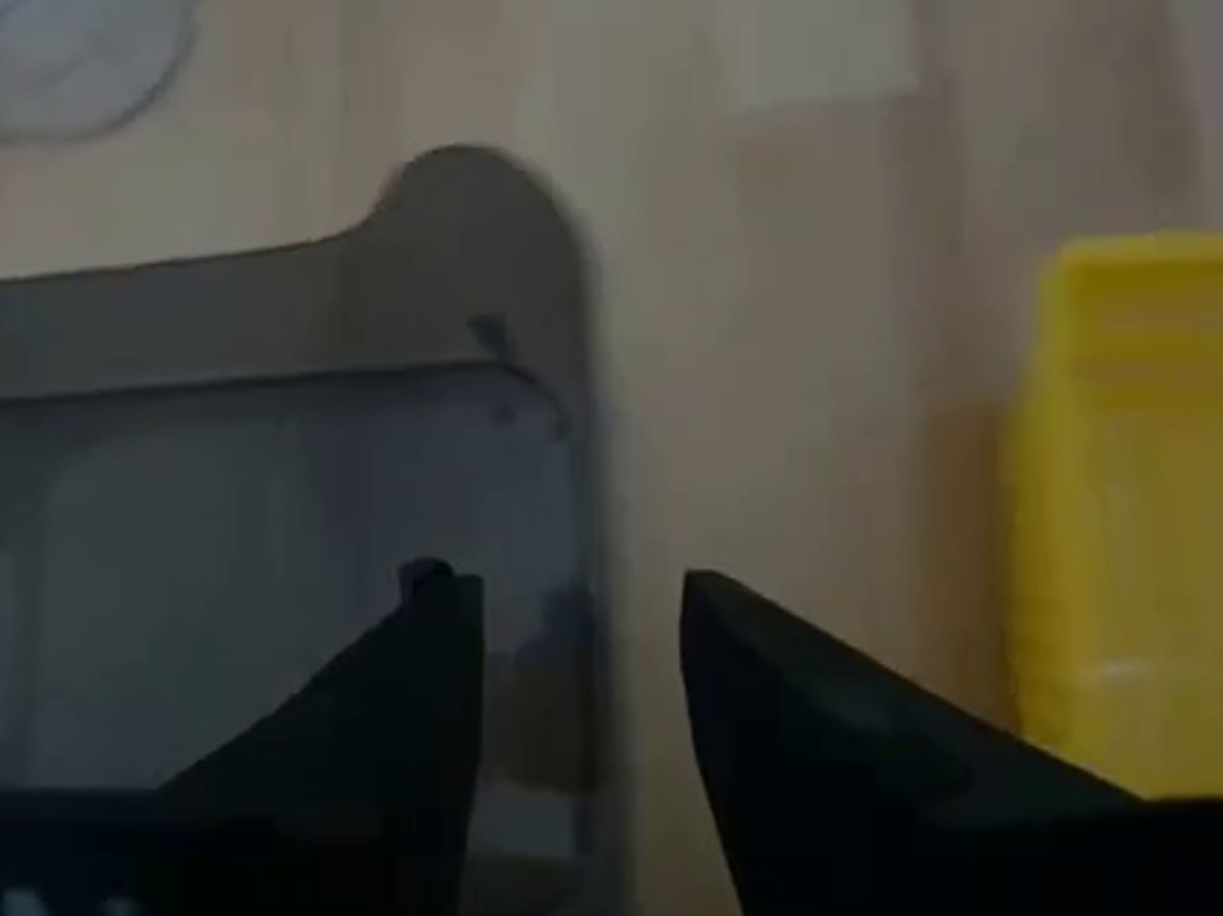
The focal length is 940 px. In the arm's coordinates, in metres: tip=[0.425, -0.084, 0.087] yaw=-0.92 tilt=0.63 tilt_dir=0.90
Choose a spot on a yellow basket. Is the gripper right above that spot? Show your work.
Yellow basket: at (1221, 434)
Spot straight below the gripper: (638, 660)
Offset right in the image ≈ 0.114 m
Offset up in the image ≈ 0.041 m
Image right, in the arm's axes = (cos(yaw), sin(yaw)) = (cos(-0.92), sin(-0.92)) = (0.606, -0.796)
Image up, in the arm's axes = (-sin(yaw), cos(yaw)) = (0.796, 0.606)
Move = offset right * image right + offset up * image up = 0.114 * (0.606, -0.796) + 0.041 * (0.796, 0.606) = (0.102, -0.066) m
Goal = tip + move = (0.425, -0.084) + (0.102, -0.066) = (0.527, -0.150) m
Length of the move = sqrt(0.102^2 + (-0.066)^2) = 0.121 m
Lined up (within 0.02 m)? 0.121 >= 0.02, so no
